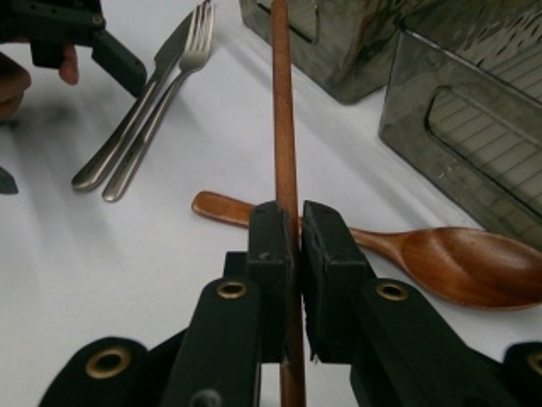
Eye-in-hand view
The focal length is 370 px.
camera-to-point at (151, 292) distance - 19.4 cm.
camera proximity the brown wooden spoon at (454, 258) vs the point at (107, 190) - The brown wooden spoon at (454, 258).
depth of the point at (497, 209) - 18.5 cm.
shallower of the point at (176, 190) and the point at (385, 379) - The point at (385, 379).
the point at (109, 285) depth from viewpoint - 19.8 cm.
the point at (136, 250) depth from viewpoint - 20.9 cm.
